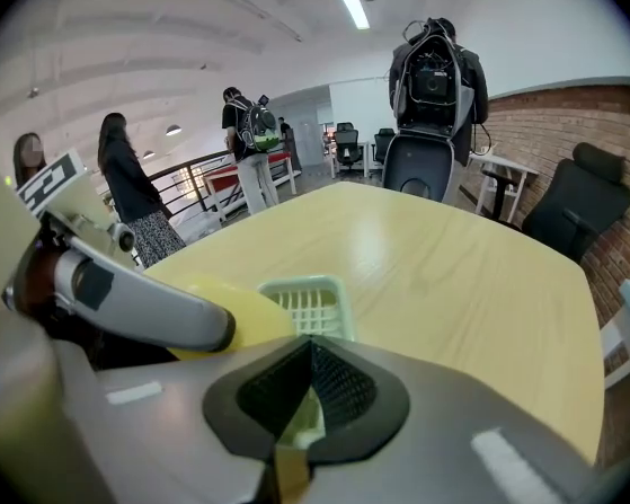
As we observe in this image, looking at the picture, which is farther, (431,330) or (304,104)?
(304,104)

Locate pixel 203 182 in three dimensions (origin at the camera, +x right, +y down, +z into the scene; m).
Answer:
(-1.619, -1.018, 2.123)

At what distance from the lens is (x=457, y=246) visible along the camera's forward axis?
0.640 feet

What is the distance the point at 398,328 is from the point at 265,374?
0.363 feet

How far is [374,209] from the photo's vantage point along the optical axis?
1.019 feet

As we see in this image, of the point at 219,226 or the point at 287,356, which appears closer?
the point at 287,356

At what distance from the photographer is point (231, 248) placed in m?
0.269

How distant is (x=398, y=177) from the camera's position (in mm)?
723

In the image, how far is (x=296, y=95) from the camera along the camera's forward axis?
3317mm

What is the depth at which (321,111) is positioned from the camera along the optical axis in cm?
376.9

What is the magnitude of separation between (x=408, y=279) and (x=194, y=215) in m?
2.882

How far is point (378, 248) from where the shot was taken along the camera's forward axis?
0.709 ft

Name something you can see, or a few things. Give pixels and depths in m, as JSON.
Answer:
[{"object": "soap dish", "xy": [309, 298], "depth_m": 0.150}]

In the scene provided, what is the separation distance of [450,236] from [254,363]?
11.11 inches

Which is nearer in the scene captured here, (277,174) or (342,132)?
(342,132)

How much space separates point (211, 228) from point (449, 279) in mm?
2413

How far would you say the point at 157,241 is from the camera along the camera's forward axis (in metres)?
1.017

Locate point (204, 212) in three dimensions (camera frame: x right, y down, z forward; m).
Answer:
(-1.655, -0.595, 2.268)
